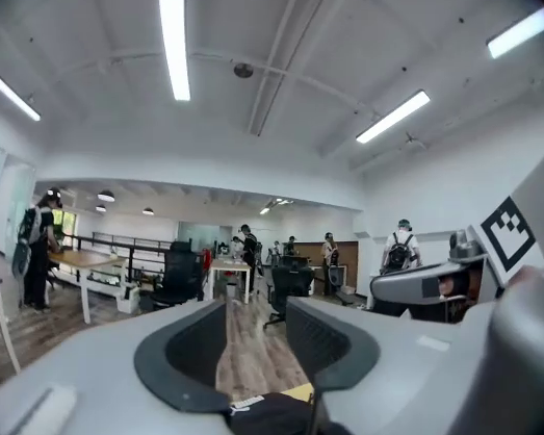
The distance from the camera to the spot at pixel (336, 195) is 136.9 inches.
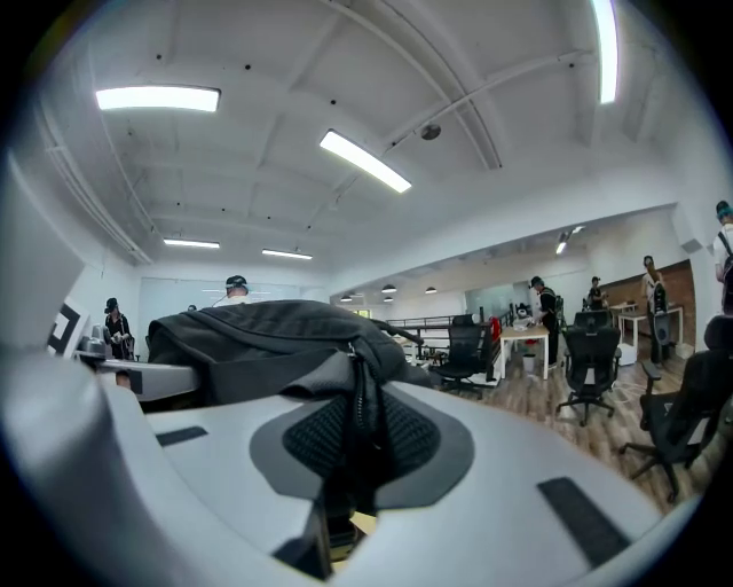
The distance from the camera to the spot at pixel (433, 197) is 117.4 inches.
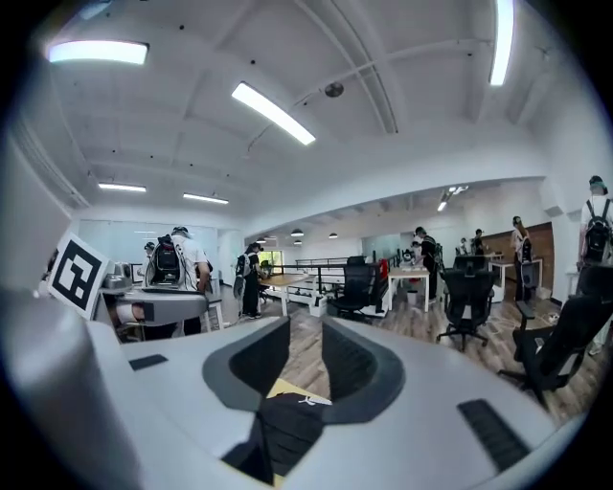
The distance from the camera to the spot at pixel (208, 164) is 120.0 inches.
